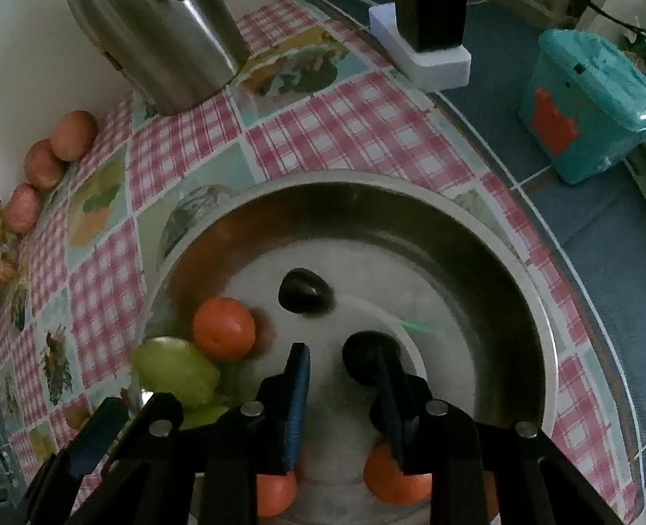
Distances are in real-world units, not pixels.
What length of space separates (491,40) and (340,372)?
320 mm

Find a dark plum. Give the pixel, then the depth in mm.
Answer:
(362, 355), 133 mm

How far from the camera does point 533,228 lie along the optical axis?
148 mm

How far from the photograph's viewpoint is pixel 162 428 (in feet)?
0.22

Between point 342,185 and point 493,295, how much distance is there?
0.09 meters

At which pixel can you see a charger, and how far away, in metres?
(430, 51), 0.169 metres

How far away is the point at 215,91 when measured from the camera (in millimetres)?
247

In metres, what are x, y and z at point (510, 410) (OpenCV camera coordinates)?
(0.091, 0.072, 0.114)

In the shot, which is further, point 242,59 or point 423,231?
point 242,59

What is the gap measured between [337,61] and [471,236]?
196 mm

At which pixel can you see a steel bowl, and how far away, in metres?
[342,183], 0.149 metres

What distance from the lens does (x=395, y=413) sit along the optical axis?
7.5cm

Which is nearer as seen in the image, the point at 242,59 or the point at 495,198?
the point at 495,198

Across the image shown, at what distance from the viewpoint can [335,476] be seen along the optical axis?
0.451ft

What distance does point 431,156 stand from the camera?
0.576 feet

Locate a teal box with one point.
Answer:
(587, 105)

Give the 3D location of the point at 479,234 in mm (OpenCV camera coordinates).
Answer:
(71, -13, 124)

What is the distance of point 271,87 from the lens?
0.23 meters

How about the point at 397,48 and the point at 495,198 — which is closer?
the point at 495,198

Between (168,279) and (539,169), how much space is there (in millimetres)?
247

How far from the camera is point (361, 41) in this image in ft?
0.73
